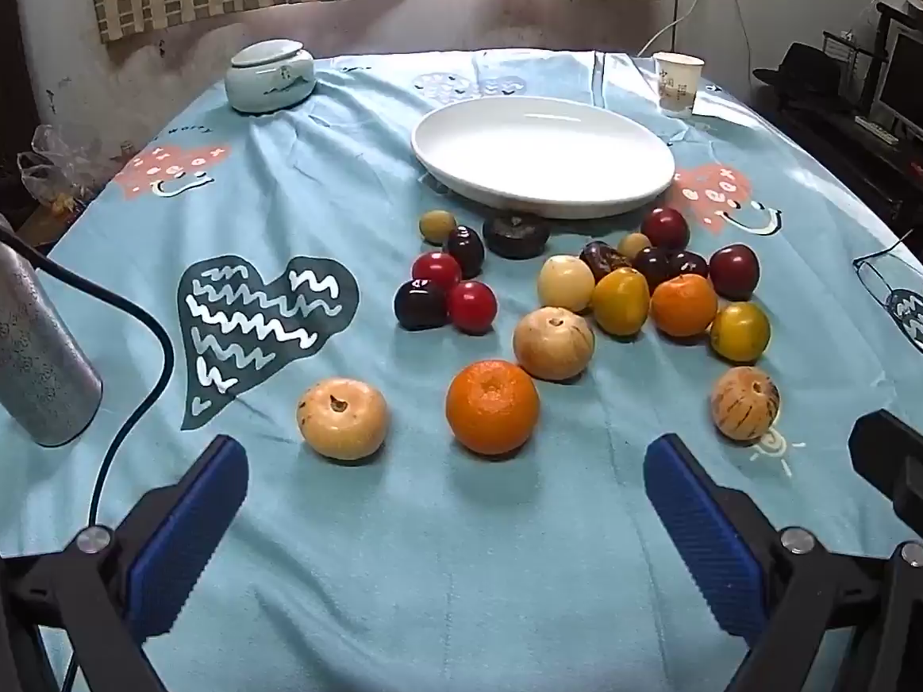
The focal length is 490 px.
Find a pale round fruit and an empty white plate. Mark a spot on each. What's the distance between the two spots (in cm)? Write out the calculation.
Pale round fruit: at (343, 418), depth ≈ 22.8 cm
Empty white plate: at (543, 156), depth ≈ 47.8 cm
Offset across the image ≈ 25.2 cm
Depth offset = 47.8 - 22.8 = 25.0 cm
Straight-line distance = √(offset across the image² + depth offset²) = √(25.2² + 25.0²) = 35.5 cm
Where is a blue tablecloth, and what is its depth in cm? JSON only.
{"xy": [364, 556], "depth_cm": 19.5}
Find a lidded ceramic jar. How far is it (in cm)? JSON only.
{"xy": [270, 77], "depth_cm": 59.5}
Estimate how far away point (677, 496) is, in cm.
9.4
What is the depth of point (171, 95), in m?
1.211
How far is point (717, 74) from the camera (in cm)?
121.9
